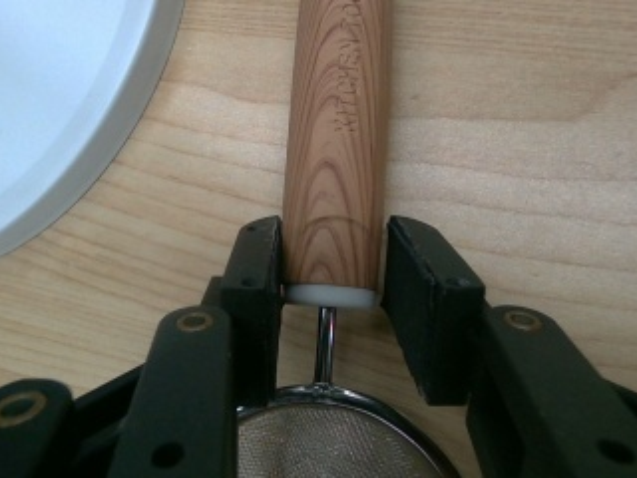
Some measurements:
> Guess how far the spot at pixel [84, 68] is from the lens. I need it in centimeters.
Depth: 12.8 centimeters.
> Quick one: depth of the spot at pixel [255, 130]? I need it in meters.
0.124 meters from the camera.
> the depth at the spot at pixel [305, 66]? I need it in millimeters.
About 98 millimeters.
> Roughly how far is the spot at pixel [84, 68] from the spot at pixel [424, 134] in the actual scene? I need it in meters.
About 0.102 meters, straight-line.
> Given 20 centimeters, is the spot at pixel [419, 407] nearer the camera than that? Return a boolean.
True
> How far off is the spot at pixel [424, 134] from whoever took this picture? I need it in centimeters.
Somewhere near 11.2 centimeters.
